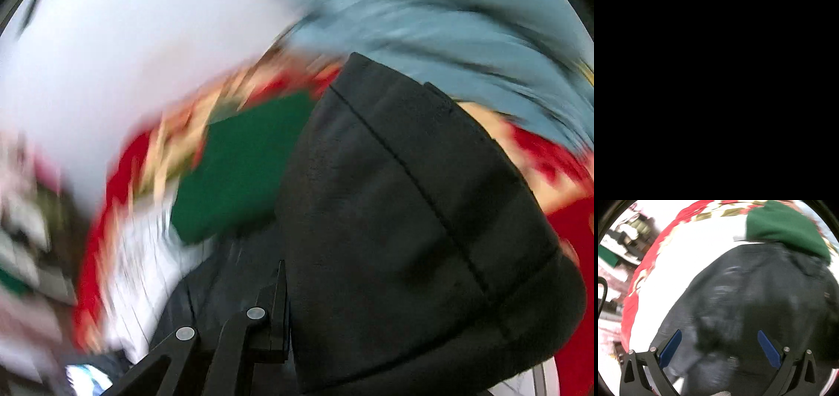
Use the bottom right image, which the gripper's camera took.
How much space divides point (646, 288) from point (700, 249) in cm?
27.1

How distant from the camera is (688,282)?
22.6cm

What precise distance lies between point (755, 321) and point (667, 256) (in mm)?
396

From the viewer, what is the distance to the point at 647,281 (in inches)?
11.77

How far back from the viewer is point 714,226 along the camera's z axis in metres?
0.28

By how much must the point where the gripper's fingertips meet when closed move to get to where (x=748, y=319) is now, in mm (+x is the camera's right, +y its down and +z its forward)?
(49, -5, 22)

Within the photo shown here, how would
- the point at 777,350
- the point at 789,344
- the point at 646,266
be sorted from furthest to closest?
the point at 646,266 → the point at 789,344 → the point at 777,350

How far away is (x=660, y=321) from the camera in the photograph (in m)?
0.22

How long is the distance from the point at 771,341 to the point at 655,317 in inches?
11.83

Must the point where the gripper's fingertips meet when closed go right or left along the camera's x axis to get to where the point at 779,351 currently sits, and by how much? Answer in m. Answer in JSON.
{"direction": "right", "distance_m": 0.049}

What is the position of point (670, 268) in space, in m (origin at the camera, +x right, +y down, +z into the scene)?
(-0.174, -0.116, 0.269)

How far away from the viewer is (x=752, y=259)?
0.19 meters

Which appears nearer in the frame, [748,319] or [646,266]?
[748,319]

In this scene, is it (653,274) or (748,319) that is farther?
(653,274)

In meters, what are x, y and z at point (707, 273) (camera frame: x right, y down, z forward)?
(-0.031, -0.066, 0.207)

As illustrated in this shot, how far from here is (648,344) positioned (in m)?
0.21

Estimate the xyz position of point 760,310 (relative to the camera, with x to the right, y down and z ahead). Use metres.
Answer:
(0.071, 0.015, 0.151)

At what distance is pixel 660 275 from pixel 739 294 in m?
0.29

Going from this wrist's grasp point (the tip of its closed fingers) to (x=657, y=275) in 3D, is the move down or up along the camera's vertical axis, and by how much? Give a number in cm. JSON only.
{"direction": "up", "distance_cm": 13.9}

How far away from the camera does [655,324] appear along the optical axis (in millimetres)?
224

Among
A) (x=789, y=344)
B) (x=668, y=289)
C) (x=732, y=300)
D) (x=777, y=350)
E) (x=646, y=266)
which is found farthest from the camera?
(x=646, y=266)

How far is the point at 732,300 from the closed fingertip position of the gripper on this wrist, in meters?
0.06

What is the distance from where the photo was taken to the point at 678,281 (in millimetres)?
239

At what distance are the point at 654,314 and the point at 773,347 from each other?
1.022ft

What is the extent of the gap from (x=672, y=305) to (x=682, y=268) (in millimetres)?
117

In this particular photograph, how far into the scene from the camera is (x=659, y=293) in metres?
0.25

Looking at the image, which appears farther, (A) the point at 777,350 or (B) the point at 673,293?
(B) the point at 673,293
